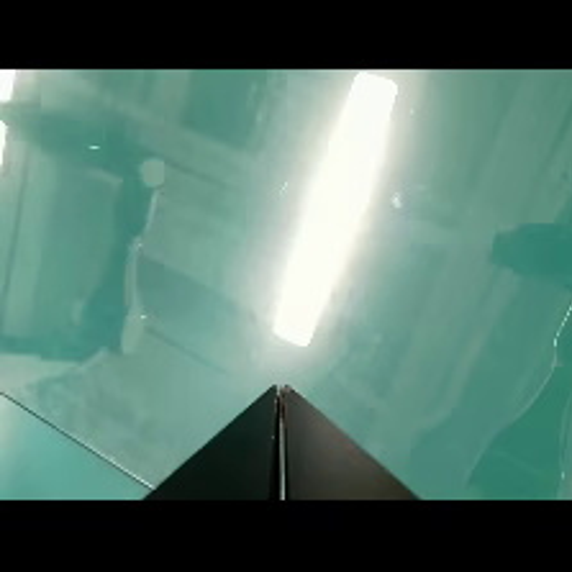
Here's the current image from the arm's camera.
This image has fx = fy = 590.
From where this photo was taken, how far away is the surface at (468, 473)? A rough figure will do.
Around 44 centimeters.
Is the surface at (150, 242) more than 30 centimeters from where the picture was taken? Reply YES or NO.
YES.
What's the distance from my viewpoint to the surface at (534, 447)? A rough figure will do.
Around 42 centimeters.
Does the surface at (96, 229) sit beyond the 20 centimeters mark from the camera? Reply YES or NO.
YES.
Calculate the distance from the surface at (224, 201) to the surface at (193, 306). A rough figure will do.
Around 9 centimeters.
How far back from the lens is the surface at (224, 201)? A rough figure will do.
Around 47 centimeters.
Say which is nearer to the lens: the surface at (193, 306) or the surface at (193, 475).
The surface at (193, 475).
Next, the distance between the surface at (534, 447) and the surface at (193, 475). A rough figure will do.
Around 37 centimeters.
